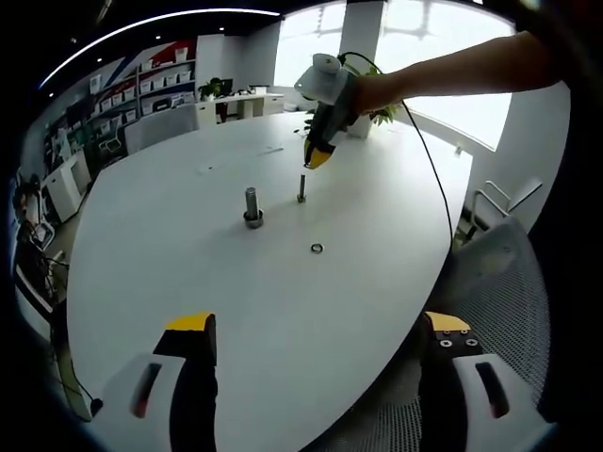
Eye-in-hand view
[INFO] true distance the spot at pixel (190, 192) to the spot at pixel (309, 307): 377 mm
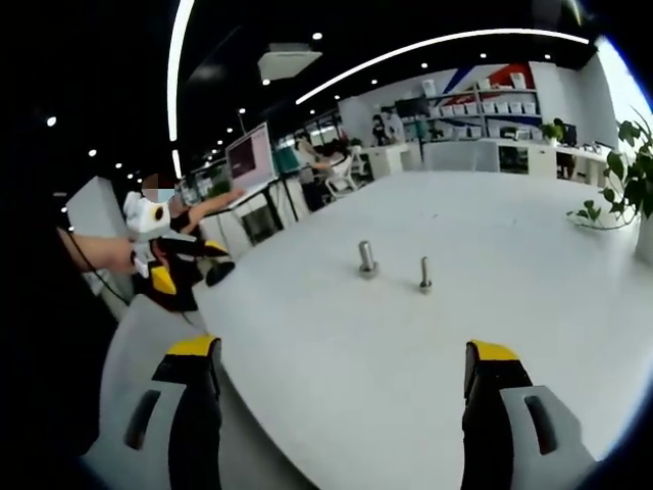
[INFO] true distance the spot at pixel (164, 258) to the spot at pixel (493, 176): 1183 mm
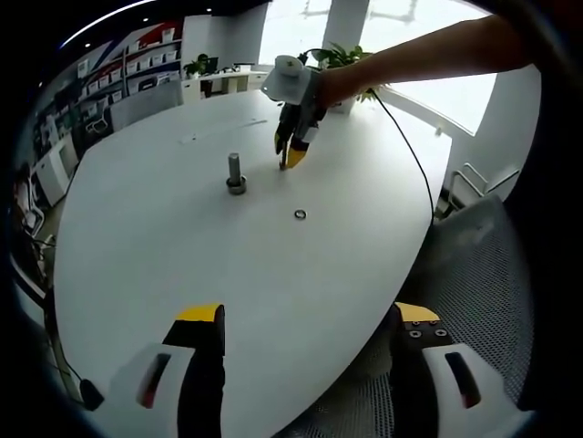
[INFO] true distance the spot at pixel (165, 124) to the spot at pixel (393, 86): 2600 mm
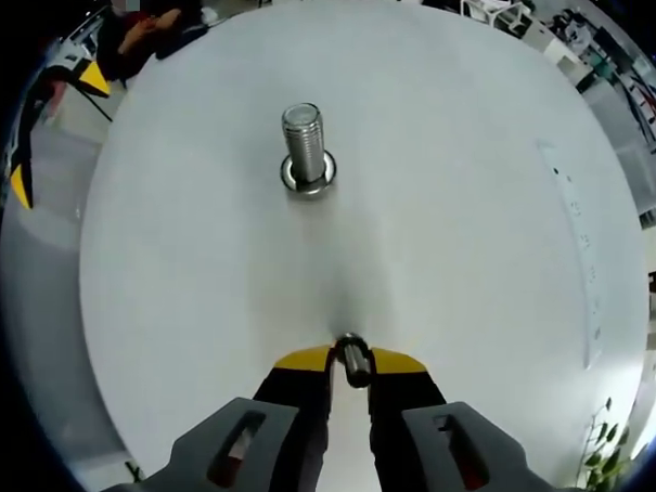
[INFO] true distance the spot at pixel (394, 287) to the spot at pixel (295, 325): 68 mm
